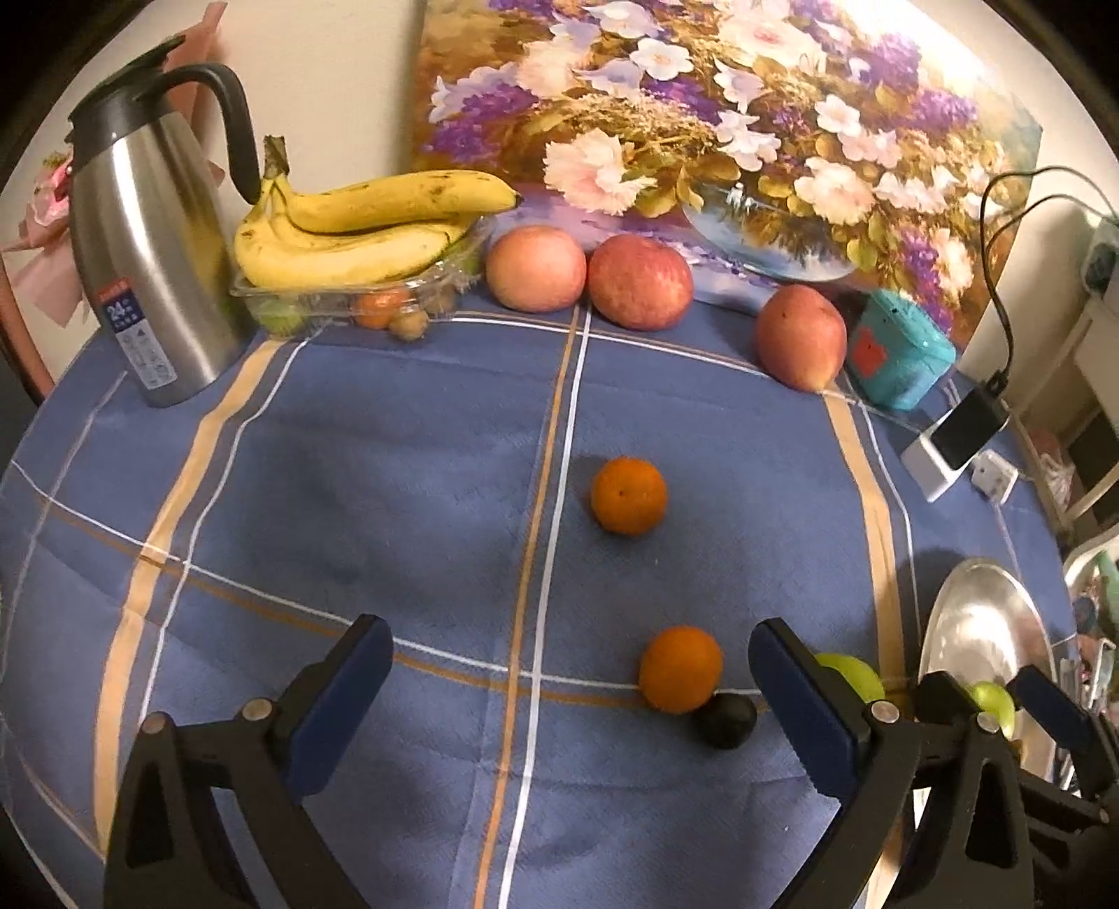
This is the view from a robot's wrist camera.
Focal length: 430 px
### For the teal tin at pixel 899,352 to end up at the cloth at pixel 503,683, does it shift right or left?
left

### In this photo, would you say the green fruit at pixel 860,677 is down or up from the teal tin at pixel 899,352?
down

### The green fruit at pixel 860,677 doesn't move. Which way, right or left, does the tangerine at pixel 627,490 need to travel in the image to reach it?
right

### In the photo, compared with the teal tin at pixel 899,352, is the tangerine at pixel 627,490 down or up?
down

### The green fruit at pixel 860,677 doesn't move, so does the teal tin at pixel 899,352 have to travel farther from the camera or closer to the camera to get to it?
closer

### If someone slid the tangerine at pixel 627,490 over to the cloth at pixel 503,683, would it travel up or down in the frame?
down

### Check this for me: is the tangerine at pixel 627,490 narrower than 0.7 inches? (yes/no)
no

